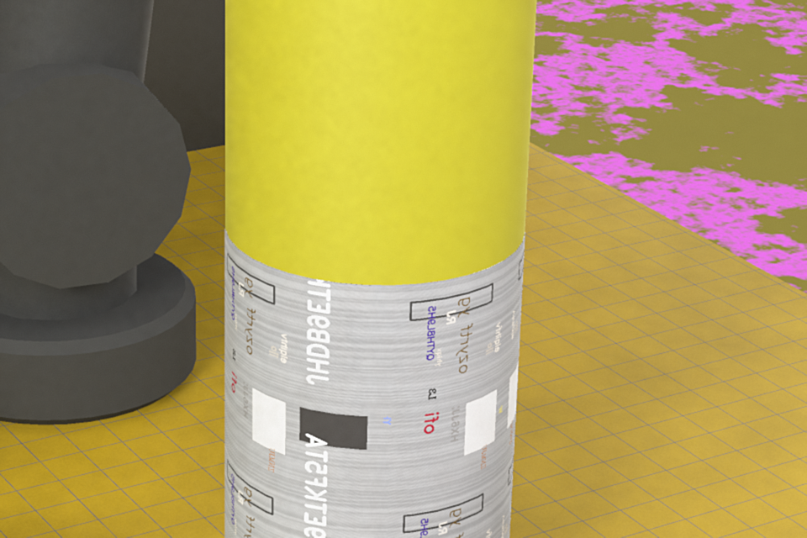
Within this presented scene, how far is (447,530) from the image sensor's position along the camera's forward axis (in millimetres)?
732

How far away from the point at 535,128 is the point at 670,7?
2.034ft

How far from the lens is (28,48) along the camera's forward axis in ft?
3.00

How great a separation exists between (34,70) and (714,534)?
298mm

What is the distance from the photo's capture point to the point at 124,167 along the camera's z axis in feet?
3.04

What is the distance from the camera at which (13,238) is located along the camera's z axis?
920 millimetres

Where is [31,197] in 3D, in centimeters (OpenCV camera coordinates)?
(-13.6, -2.6, 91.6)

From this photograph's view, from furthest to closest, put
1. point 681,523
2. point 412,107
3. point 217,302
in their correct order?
1. point 217,302
2. point 681,523
3. point 412,107

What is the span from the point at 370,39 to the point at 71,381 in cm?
31.6

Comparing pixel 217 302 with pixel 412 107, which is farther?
pixel 217 302

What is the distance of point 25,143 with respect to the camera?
35.73 inches

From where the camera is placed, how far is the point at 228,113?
27.92 inches

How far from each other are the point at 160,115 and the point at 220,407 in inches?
4.76

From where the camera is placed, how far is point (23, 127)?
35.63 inches

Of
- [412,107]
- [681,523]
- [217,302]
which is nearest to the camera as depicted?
[412,107]

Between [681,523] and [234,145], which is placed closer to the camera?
[234,145]

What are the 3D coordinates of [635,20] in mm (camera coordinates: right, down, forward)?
(358, -384, 3857)

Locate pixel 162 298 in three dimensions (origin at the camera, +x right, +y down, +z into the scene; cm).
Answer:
(-9.4, 1.2, 97.6)

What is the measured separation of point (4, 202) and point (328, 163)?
0.26 m

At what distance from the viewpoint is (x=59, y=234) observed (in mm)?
926

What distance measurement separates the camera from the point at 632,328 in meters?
1.05

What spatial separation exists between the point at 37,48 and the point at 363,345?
0.27 metres

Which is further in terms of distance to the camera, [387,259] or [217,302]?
[217,302]
